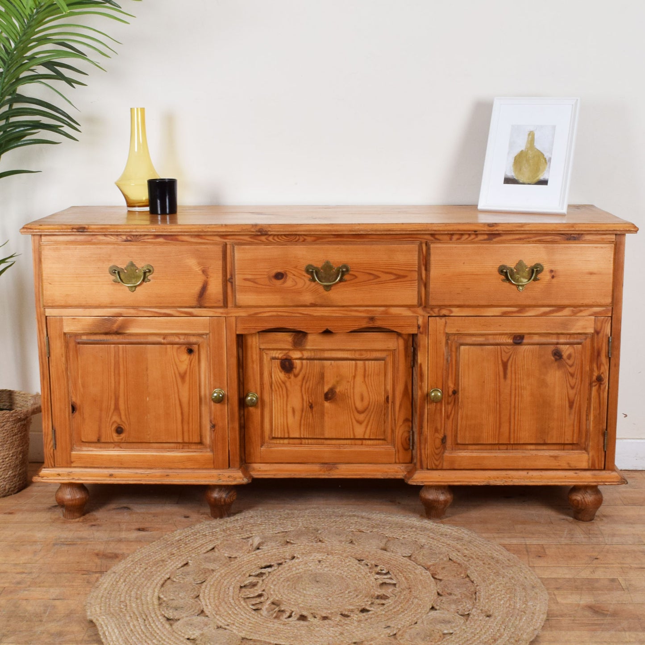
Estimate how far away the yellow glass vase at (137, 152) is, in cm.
236.9
